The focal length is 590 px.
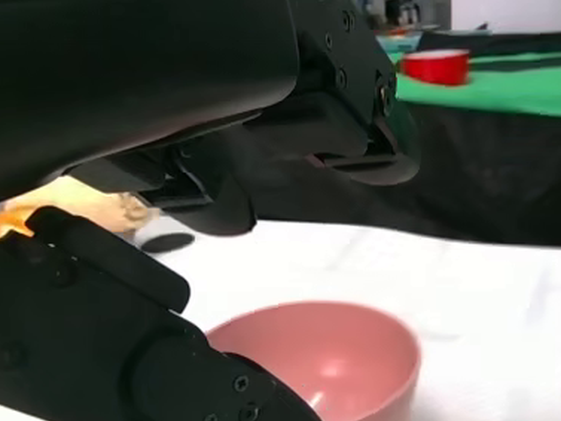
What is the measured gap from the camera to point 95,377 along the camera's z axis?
0.091 meters

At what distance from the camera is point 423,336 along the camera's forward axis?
0.400m

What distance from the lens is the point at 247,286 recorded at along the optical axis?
506 millimetres

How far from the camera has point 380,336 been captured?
1.013 feet

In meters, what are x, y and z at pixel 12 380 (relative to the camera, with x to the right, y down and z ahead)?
(-0.037, 0.024, 0.083)

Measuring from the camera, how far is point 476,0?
2.747 metres

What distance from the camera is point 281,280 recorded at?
1.679 feet

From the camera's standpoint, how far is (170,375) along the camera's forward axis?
0.321ft

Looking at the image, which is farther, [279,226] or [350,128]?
[279,226]

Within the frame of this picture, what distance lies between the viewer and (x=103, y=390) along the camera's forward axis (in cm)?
9.2

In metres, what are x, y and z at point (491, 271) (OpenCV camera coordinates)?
(0.179, 0.052, 0.490)

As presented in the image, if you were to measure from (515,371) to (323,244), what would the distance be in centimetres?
26.0

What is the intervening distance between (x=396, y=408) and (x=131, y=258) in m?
0.176

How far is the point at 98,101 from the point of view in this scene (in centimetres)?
7.1

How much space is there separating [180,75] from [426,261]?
0.472 meters

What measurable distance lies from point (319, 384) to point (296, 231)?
12.36 inches

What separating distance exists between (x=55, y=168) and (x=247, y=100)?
3.0 cm

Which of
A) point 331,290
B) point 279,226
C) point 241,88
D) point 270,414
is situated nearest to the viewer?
point 241,88

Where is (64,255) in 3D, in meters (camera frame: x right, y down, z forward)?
(-0.033, 0.007, 0.090)

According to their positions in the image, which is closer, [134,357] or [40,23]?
[40,23]

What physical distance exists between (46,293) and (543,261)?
0.491 meters

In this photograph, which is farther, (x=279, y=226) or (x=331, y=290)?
(x=279, y=226)

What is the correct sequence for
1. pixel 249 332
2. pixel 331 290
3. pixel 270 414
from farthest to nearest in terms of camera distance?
1. pixel 331 290
2. pixel 249 332
3. pixel 270 414
